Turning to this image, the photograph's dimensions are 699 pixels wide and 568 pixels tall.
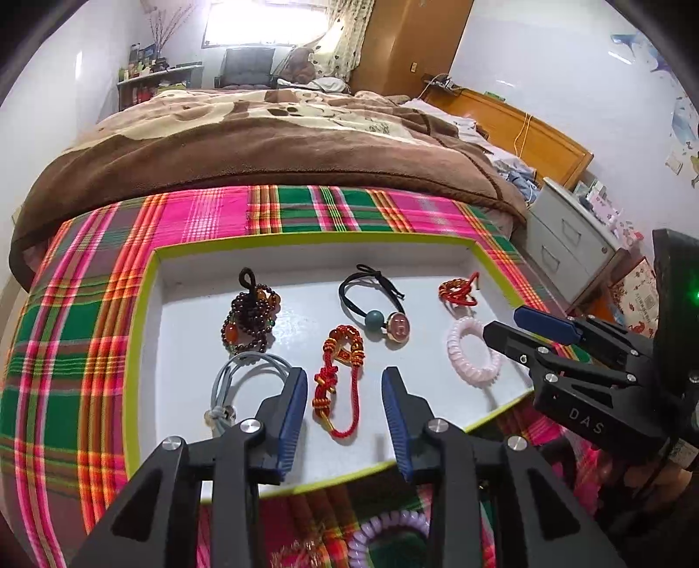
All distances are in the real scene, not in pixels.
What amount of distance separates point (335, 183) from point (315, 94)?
894 millimetres

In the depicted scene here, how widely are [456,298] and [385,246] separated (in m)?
0.07

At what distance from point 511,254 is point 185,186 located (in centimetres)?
59.6

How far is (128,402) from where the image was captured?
8.6cm

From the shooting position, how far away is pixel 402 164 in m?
0.64

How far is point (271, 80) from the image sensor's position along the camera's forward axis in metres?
1.65

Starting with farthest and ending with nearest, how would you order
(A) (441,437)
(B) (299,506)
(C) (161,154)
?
(C) (161,154) → (B) (299,506) → (A) (441,437)

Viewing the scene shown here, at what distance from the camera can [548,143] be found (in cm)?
92.3

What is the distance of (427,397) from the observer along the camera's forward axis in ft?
0.52

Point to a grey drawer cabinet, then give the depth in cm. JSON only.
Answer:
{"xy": [563, 236], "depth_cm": 72.4}

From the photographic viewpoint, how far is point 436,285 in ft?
0.75

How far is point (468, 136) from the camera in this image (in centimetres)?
116.8

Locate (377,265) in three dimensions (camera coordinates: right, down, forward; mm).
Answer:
(26, -34, 221)

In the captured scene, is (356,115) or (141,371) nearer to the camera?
(141,371)

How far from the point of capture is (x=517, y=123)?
1.06 metres

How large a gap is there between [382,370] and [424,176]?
0.65 meters

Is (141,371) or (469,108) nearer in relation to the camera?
(141,371)

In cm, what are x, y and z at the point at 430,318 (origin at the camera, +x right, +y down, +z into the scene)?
(6.6, 1.0, 20.2)
